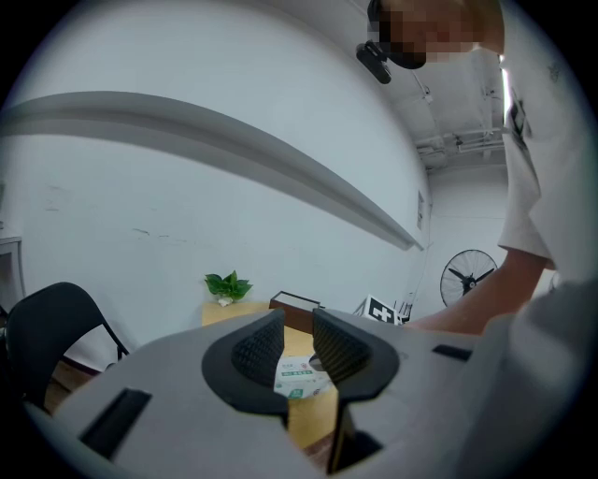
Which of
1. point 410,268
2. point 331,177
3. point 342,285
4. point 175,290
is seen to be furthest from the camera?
point 410,268

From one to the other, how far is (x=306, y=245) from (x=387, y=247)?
3.725 feet

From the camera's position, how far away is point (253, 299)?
690mm

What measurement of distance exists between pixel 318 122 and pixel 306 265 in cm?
83.2

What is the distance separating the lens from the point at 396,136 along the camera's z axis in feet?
4.315

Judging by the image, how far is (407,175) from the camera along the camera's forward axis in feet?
4.797

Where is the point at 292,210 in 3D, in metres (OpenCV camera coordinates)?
(-0.036, -0.161, 0.776)

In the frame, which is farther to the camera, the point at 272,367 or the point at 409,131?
the point at 409,131

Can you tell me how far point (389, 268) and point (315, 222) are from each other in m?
1.290

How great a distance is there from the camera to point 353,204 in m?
1.058

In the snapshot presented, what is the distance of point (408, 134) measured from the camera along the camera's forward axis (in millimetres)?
1653

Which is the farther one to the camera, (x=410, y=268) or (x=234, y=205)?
(x=410, y=268)

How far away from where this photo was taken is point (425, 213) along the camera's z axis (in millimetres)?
2093

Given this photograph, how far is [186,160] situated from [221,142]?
7.24 inches

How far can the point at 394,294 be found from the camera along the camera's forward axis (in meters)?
1.764

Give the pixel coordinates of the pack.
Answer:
(302, 376)

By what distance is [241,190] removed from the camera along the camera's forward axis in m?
0.620

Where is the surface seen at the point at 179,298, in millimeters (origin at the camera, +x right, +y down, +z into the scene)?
(-541, 273, 497)
